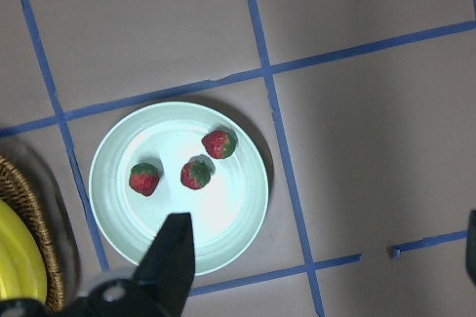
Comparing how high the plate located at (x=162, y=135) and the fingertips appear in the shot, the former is higher.
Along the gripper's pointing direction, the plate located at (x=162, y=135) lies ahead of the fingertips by 340 mm.
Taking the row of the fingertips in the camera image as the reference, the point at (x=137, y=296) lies below it.
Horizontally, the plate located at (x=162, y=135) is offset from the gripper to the left.
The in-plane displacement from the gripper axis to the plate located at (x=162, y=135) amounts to 168 mm left and 57 mm down.
